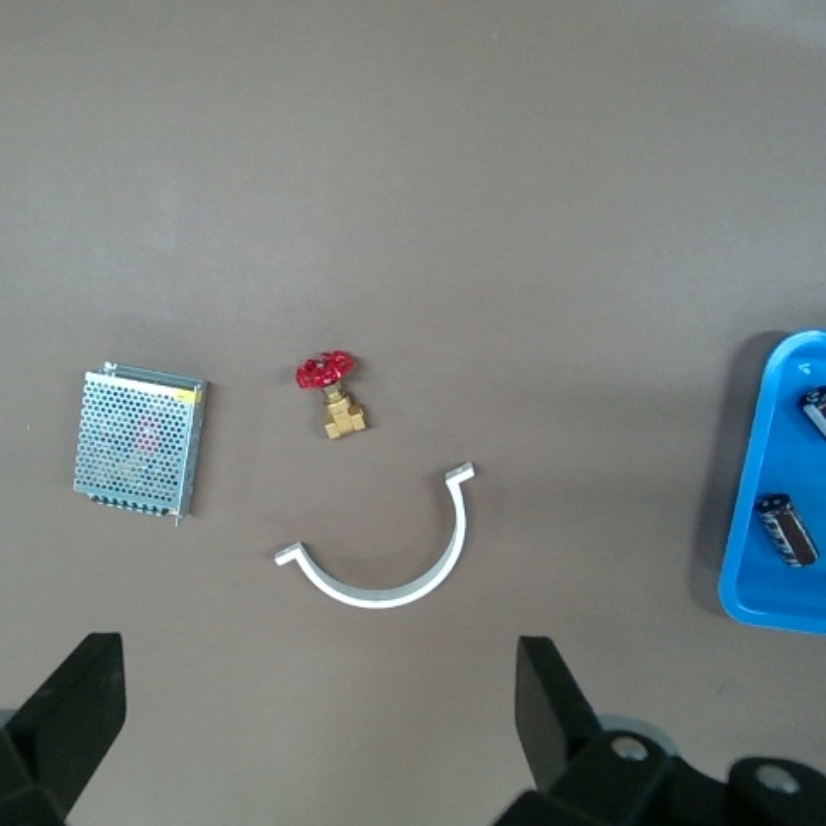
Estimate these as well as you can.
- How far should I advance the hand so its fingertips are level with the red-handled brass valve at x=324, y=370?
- 410 mm from the fingertips.
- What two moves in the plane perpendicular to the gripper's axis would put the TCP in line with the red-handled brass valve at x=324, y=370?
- You'd move 22 mm to the left and 69 mm up.
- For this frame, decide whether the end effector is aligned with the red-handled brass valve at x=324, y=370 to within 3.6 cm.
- no
